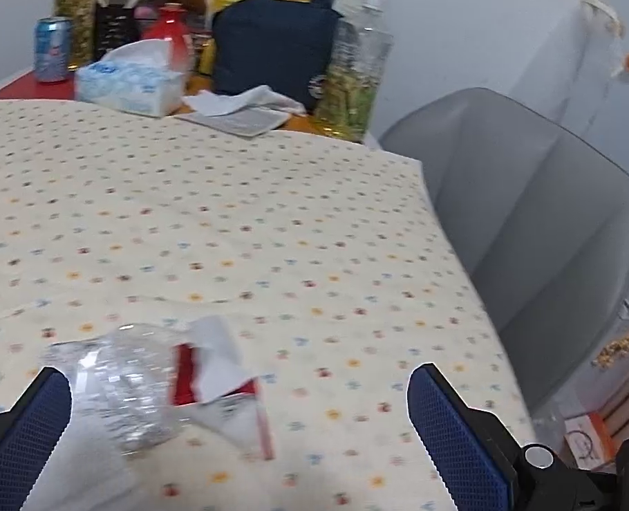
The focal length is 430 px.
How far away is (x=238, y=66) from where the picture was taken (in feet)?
2.09

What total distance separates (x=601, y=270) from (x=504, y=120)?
30.1 centimetres

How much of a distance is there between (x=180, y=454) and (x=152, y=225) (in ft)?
0.68

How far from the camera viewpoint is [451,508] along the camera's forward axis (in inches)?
8.31

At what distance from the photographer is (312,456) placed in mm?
219

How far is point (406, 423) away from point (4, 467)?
0.24 m

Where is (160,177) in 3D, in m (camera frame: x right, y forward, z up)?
(-0.155, 0.408, 0.080)

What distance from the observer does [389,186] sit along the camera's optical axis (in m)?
0.55

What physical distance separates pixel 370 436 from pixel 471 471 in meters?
0.17

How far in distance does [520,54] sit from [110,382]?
4.133ft

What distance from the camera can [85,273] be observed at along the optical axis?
272 millimetres

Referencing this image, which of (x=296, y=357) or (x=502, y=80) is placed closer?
(x=296, y=357)

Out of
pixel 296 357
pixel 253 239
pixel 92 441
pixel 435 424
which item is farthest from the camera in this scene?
pixel 253 239

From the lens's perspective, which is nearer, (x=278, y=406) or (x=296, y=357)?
(x=278, y=406)

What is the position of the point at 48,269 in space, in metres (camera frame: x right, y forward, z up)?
(-0.190, 0.263, -0.011)

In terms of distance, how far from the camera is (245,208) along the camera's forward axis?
402 mm

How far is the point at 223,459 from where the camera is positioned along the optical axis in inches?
7.92

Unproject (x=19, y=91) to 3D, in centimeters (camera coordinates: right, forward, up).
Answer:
(-46.5, 52.9, 27.1)

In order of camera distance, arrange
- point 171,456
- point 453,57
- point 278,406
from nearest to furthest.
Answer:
point 171,456
point 278,406
point 453,57

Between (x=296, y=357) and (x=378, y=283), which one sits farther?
(x=378, y=283)

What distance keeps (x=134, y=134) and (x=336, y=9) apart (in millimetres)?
612

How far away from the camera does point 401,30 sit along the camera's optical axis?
95.2 cm

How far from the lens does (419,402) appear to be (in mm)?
108
